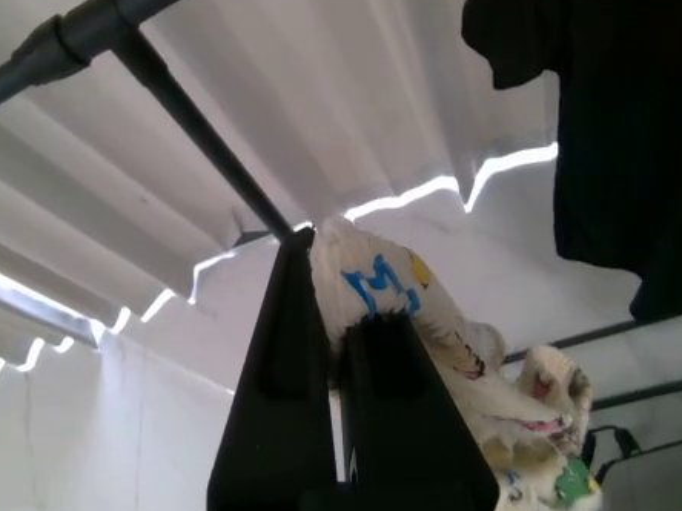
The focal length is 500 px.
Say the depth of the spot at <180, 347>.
About 152 centimetres.
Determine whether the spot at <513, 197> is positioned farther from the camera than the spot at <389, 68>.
Yes.
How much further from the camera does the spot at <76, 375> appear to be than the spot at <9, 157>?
About 55 centimetres.
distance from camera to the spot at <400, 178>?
About 140 centimetres.
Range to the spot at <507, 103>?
About 126 centimetres.
